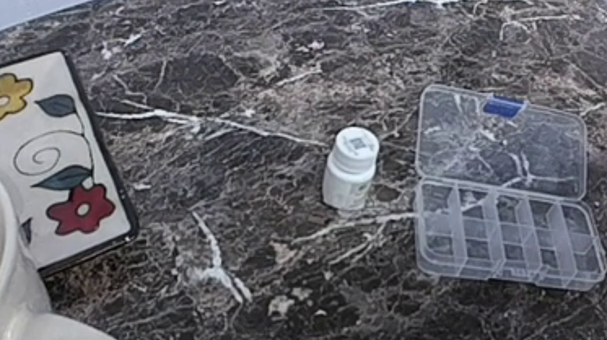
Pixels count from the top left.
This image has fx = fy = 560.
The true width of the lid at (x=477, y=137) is 6 cm.
